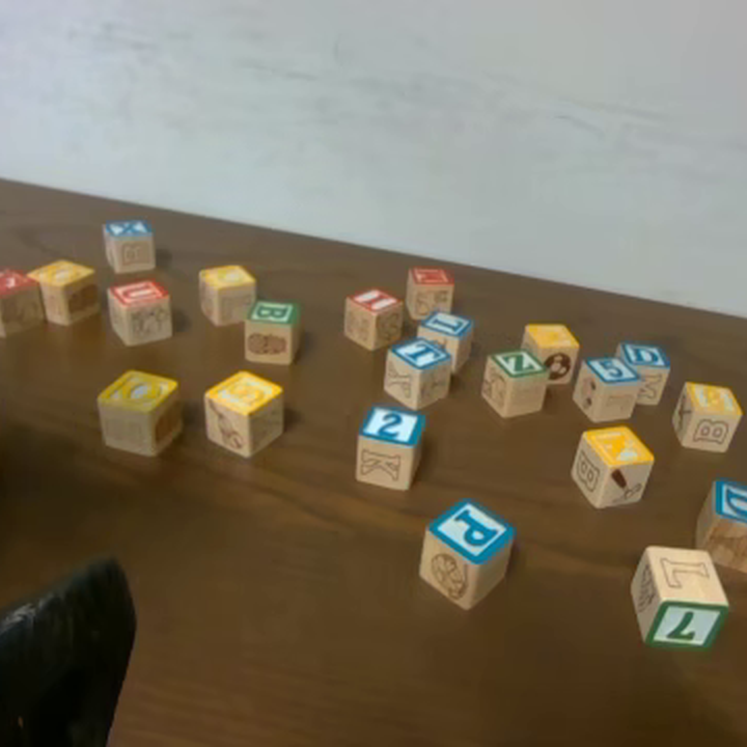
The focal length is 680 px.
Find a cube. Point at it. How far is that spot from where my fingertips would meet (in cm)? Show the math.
Where the fingertips would meet: at (463, 617), depth ≈ 9.5 cm
Cube: at (142, 418), depth ≈ 33.7 cm
Forward = object depth - fingertip depth = 33.7 - 9.5 = 24.2 cm
Right of the fingertips ≈ -16.2 cm
Down from the fingertips ≈ -1.1 cm
Total distance = sqrt(forward^2 + right^2 + down^2) = sqrt(24.2^2 + (-16.2)^2 + (-1.1)^2) = 29.1 cm
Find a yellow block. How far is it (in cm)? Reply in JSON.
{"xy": [243, 393], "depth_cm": 36.0}
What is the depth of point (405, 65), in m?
0.55
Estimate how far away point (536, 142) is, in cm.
56.2
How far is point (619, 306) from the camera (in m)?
0.60
